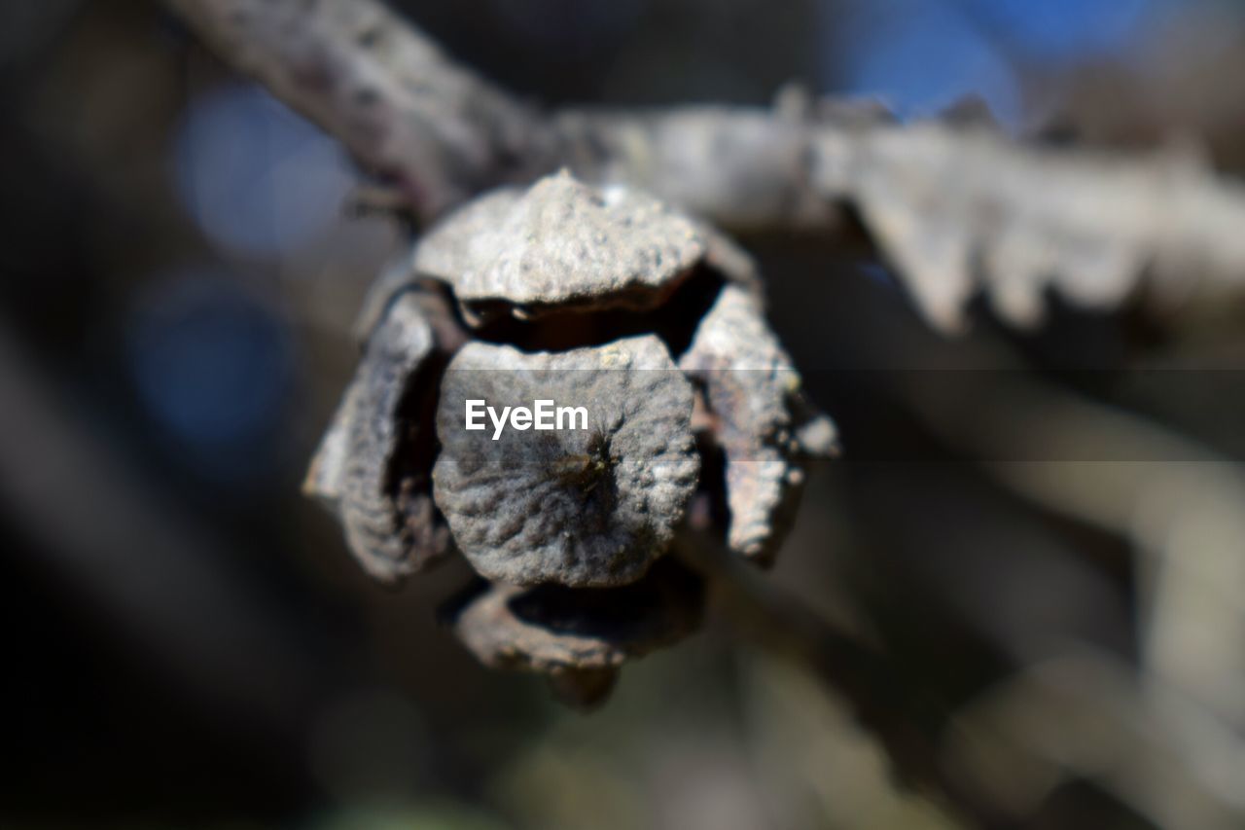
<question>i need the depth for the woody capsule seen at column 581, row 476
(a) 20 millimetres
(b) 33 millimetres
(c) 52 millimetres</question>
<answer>c</answer>
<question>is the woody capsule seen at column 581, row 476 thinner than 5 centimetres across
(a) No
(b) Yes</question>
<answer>b</answer>
